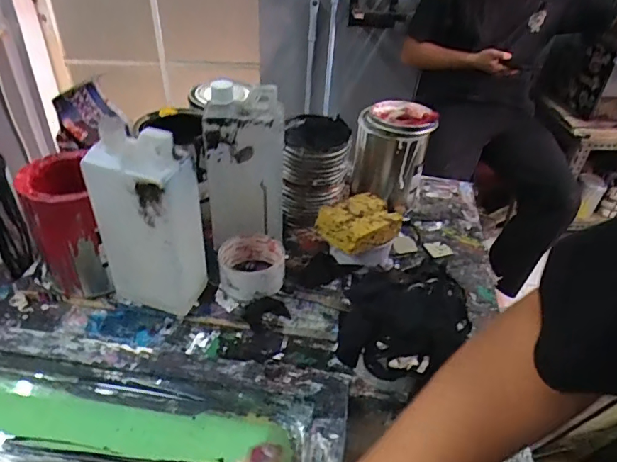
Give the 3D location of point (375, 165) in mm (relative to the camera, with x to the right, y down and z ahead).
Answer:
(107, -105, 761)

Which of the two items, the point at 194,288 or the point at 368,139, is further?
the point at 368,139

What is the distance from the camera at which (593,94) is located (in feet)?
6.360

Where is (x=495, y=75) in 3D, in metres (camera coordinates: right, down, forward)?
(0.619, -0.516, 1.574)

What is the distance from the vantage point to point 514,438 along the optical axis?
1.107 feet

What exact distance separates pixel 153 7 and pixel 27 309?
175.1 centimetres

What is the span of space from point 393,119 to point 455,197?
221 millimetres

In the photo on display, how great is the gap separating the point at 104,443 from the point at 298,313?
24.3 centimetres

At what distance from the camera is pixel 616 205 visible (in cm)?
201.4

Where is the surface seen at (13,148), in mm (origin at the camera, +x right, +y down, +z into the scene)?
(-1273, -357, 2052)

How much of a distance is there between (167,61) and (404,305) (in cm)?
192.5

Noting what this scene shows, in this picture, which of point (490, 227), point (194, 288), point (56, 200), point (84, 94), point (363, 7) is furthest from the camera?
point (490, 227)

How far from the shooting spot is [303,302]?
1.925 feet

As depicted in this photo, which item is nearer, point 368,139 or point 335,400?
point 335,400

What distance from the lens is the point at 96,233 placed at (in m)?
0.526

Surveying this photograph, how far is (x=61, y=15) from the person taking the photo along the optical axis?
225.8cm

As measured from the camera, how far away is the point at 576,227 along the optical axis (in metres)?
2.014

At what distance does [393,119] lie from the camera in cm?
69.6

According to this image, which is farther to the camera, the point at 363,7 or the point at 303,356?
the point at 363,7

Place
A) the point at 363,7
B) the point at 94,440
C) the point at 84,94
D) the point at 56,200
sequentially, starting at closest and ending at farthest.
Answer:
the point at 94,440, the point at 56,200, the point at 84,94, the point at 363,7

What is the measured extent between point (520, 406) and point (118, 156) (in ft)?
1.317

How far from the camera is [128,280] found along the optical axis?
0.555m

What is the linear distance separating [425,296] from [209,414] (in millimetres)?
251
